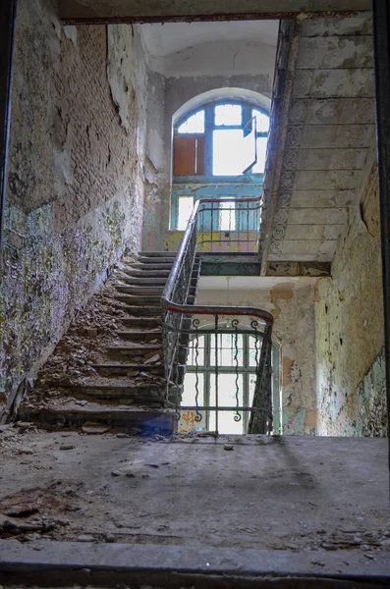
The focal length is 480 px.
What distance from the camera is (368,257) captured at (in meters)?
5.64

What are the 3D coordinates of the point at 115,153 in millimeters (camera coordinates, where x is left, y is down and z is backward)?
(1301, -2304, -7828)

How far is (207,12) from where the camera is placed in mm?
4898

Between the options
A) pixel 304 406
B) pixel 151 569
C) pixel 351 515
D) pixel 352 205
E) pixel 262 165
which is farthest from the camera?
pixel 262 165

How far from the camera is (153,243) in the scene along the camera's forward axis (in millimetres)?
10977

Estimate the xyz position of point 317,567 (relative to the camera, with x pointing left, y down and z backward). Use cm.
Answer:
(-37, 83, -145)

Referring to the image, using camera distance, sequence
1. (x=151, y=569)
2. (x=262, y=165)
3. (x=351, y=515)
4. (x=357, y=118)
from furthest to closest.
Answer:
1. (x=262, y=165)
2. (x=357, y=118)
3. (x=351, y=515)
4. (x=151, y=569)

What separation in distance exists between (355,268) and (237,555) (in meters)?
5.25

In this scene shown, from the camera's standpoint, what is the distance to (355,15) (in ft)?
15.2

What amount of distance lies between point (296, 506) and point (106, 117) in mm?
6459

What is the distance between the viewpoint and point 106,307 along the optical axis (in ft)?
20.4

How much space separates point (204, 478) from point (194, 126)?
10.8 metres

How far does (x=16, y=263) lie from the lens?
4039 mm

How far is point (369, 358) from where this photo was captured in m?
5.50

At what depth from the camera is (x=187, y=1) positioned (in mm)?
4809

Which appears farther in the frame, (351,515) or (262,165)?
(262,165)

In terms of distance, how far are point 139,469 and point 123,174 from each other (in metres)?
6.68

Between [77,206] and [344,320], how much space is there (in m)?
4.07

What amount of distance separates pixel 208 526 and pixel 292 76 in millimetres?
4617

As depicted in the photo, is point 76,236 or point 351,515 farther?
point 76,236

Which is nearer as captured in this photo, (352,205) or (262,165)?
(352,205)

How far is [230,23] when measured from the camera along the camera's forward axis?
1134cm

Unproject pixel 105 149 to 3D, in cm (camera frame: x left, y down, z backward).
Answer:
(133, -216, -714)
